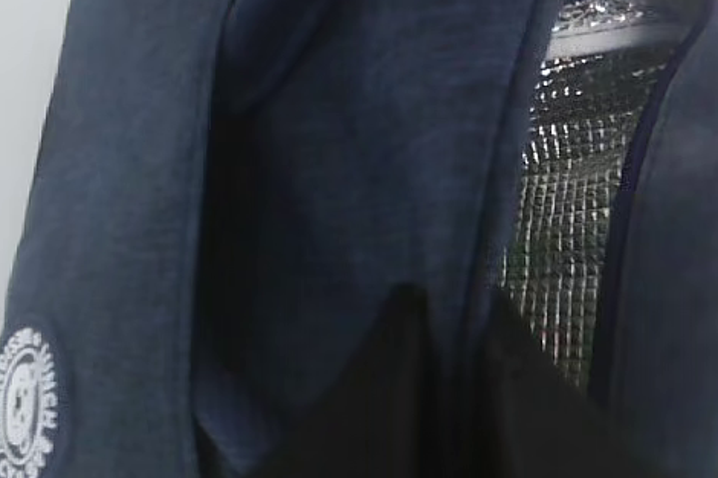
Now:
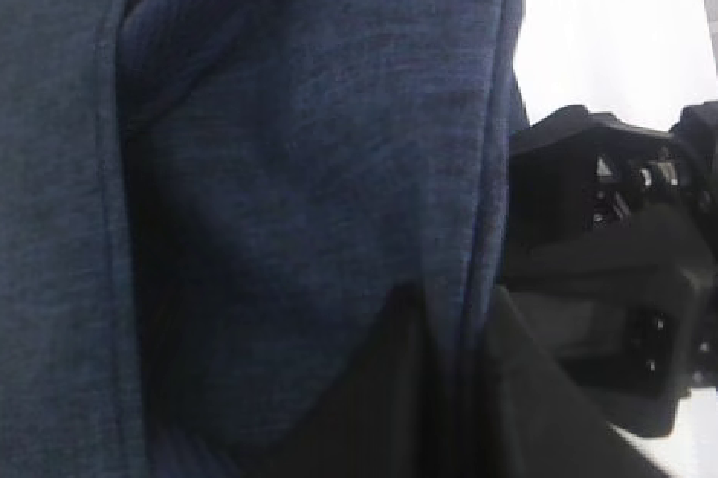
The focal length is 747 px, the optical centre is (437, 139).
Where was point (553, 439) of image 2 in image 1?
on the gripper
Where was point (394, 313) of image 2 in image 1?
on the gripper
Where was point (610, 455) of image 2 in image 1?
on the gripper
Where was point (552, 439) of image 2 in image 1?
on the gripper
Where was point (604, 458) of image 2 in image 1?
on the gripper
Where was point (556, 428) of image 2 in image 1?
on the gripper
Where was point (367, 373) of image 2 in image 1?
on the gripper
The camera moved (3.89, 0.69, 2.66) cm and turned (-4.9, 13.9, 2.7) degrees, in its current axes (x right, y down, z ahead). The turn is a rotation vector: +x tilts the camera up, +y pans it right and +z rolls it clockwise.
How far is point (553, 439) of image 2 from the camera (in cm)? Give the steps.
Same point in image 1: it moves with the camera, so can't triangulate
Estimated depth ≈ 6.8 cm
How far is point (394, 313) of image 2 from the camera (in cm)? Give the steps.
Same point in image 1: it moves with the camera, so can't triangulate
Estimated depth ≈ 9.4 cm
